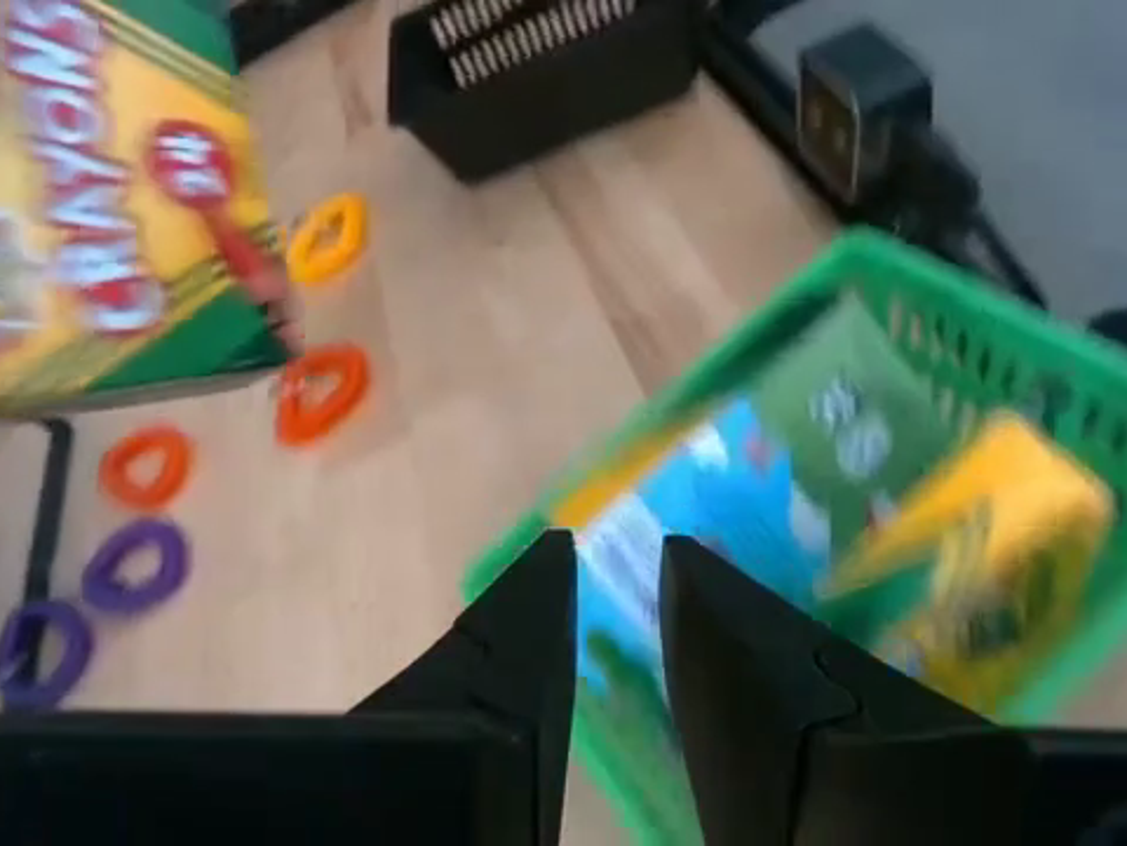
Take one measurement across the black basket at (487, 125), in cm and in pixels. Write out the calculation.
Physical span ≈ 14.0 cm
Opposite edges: (390, 91), (684, 91)
Span in pixels = 684 − 390 = 294 px
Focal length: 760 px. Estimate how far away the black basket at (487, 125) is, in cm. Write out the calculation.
Depth = focal length × physical span ÷ span in pixels = 760 × 14.0 ÷ 294 = 36.2 cm
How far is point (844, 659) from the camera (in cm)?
6.9
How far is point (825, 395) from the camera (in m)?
0.188
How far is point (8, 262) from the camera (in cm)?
10.5
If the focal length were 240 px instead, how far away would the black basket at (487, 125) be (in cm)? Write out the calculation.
Depth = focal length × physical span ÷ span in pixels = 240 × 14.0 ÷ 294 = 11.4 cm
